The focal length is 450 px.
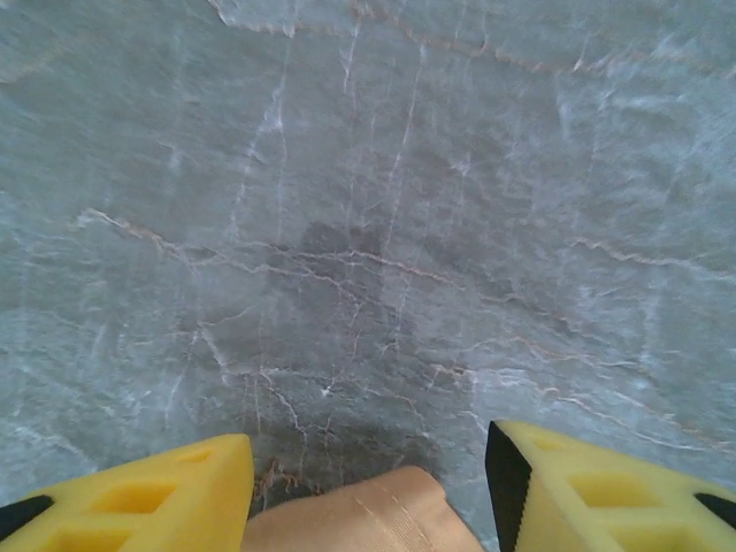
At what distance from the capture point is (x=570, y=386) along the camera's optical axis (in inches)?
4.81

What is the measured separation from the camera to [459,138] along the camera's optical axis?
11.9 cm

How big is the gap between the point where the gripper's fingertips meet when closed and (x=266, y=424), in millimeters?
34

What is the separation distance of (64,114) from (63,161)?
12 mm

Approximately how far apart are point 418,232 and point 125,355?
80 millimetres

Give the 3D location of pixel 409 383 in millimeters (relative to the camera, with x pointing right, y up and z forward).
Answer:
(12, -28, 119)

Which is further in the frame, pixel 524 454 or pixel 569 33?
pixel 569 33

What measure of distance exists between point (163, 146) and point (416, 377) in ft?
0.287

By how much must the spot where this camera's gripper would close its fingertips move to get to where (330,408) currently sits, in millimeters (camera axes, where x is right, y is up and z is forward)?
(-9, 1, 23)

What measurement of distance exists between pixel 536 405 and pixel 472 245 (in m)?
0.047

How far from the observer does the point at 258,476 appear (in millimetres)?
115

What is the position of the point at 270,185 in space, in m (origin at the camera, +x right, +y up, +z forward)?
(-0.023, 0.023, 0.115)

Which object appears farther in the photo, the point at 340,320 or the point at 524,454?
the point at 340,320

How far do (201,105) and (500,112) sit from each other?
7.8 cm

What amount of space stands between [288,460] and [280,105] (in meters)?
0.091

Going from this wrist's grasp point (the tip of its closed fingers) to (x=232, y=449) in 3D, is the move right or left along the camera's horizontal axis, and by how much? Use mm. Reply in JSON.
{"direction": "left", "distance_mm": 25}

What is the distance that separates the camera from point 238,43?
114 millimetres

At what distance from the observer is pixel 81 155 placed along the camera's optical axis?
0.111 meters

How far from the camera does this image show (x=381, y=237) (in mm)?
117

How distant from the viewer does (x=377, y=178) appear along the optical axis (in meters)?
0.117

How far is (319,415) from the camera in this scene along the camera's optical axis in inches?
4.59

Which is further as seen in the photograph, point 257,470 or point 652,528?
point 257,470

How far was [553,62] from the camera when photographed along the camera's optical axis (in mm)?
120

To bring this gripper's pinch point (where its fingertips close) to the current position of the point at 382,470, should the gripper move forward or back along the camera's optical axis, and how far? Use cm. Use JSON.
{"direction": "forward", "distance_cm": 2.5}

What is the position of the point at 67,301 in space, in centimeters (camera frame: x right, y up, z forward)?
(-7.3, -0.6, 11.1)
